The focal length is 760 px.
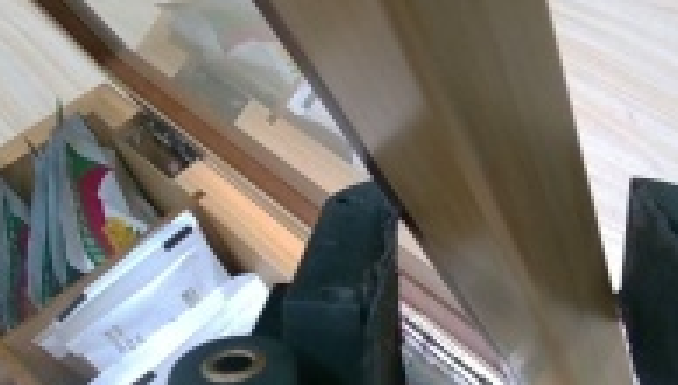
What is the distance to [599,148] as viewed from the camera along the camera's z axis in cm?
32.4

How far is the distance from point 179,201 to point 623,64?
223 millimetres

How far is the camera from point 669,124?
0.324m

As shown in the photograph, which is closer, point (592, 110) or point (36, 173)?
point (36, 173)

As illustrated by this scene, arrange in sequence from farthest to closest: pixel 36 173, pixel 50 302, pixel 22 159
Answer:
pixel 22 159 > pixel 36 173 > pixel 50 302

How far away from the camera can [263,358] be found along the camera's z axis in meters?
0.070

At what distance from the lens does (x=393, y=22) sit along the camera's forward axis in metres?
0.057

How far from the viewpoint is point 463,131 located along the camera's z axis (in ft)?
0.214

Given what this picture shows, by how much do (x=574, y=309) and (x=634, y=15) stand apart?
332mm

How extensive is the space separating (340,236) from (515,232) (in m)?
0.020

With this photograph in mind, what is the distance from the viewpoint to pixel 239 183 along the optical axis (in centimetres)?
24.7

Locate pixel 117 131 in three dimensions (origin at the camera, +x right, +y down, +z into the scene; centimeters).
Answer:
(-7.7, -2.2, 28.1)

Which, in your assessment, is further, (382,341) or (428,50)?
(382,341)

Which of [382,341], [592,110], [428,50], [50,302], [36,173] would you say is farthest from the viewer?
[592,110]

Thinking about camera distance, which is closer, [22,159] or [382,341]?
[382,341]

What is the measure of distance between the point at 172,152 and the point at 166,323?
5.9 cm

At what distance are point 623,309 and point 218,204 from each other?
0.543 ft

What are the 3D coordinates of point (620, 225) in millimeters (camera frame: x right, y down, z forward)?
(114, 14, 296)

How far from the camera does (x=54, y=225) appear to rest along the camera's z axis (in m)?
0.246

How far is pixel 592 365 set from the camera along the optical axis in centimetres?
10.3

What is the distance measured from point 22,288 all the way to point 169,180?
5.4 centimetres

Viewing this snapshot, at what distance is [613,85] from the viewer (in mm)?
348

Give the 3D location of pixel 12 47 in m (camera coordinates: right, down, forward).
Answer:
(-0.187, -0.085, 0.471)
